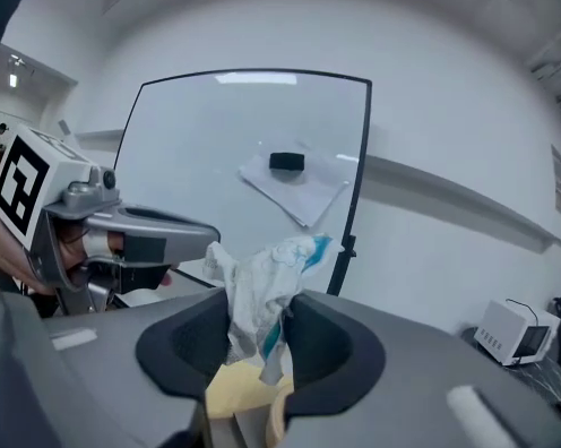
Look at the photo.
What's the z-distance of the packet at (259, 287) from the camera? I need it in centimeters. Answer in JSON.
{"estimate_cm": 9.6}

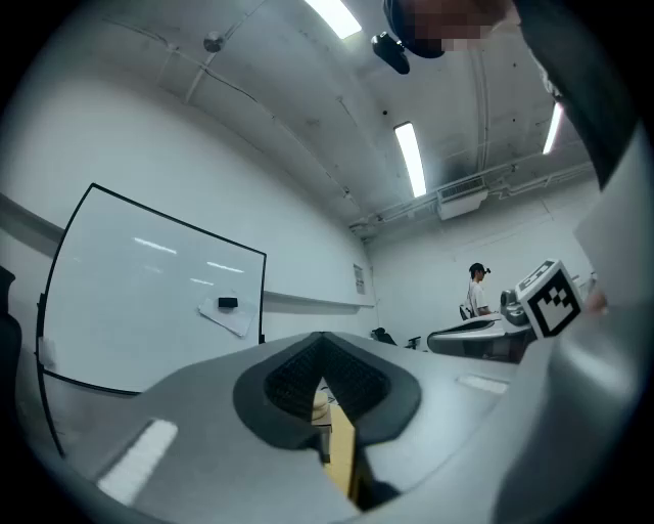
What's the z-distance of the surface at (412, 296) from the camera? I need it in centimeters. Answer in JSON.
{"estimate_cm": 287.5}

